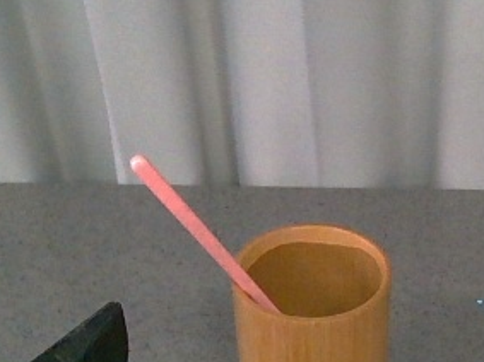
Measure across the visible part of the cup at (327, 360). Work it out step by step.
Physical size ≈ 7.3 cm
Opposite edges: (240, 360), (385, 360)
Apparent size = 385 - 240 = 145 px
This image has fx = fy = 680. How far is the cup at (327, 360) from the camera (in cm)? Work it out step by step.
Depth = focal length × physical size / apparent size = 680 × 7.3 / 145 = 34.2 cm
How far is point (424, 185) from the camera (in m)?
0.680
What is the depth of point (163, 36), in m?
0.593
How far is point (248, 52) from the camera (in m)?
0.593
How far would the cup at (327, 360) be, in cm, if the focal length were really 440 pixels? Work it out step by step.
Depth = focal length × physical size / apparent size = 440 × 7.3 / 145 = 22.2 cm
